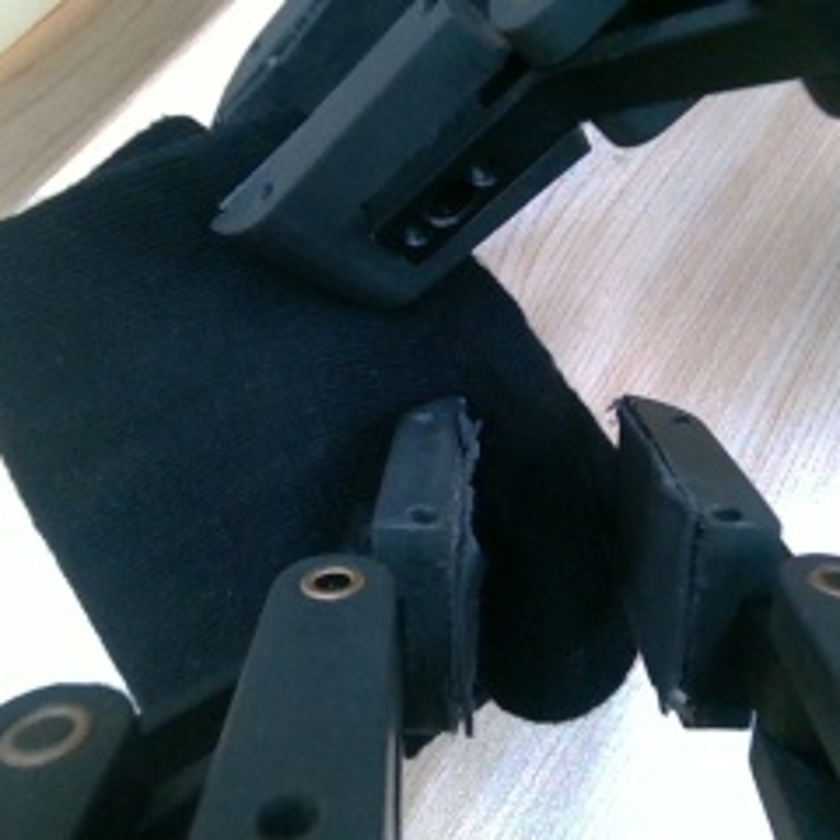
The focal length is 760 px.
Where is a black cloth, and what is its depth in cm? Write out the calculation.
Position in the image: (194, 393)
Edges: (75, 585), (526, 329)
Size in the image = sqrt((526 - 75)**2 + (585 - 329)**2) = 519 px
True size ~ 6.3 cm
Depth = focal length * true size / size in the image = 760 * 6.3 / 519 = 9.2 cm
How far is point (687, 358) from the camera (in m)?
0.16
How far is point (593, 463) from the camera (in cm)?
10.0
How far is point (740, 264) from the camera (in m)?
0.17
